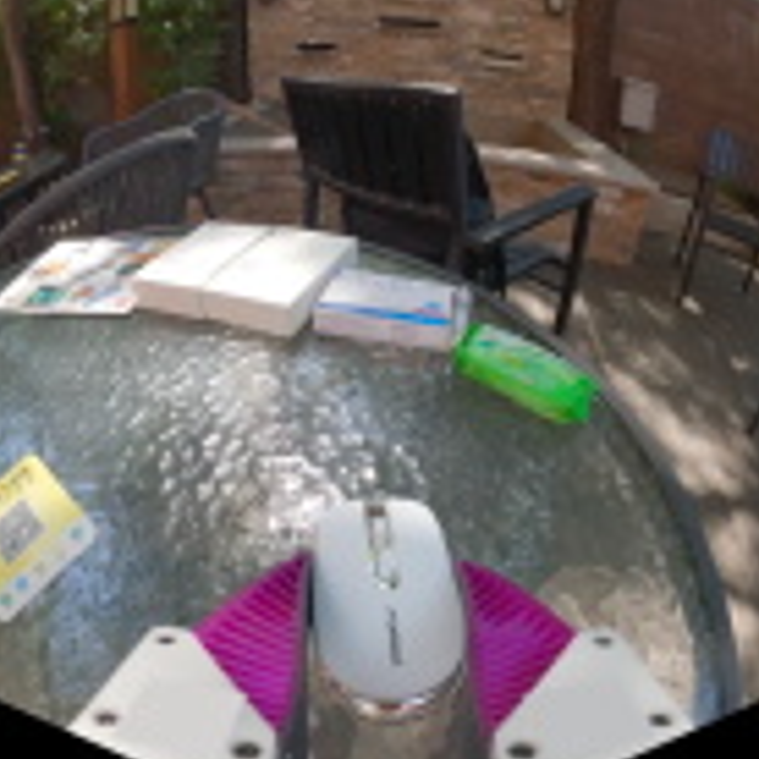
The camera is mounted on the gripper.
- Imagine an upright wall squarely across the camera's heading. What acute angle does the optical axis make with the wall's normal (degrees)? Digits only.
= 41
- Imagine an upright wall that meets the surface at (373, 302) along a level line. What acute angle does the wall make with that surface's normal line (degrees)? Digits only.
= 1
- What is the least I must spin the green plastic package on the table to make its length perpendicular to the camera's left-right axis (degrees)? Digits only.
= 52
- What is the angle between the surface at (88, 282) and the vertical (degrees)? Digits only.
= 90
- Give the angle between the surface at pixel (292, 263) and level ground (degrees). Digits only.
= 3
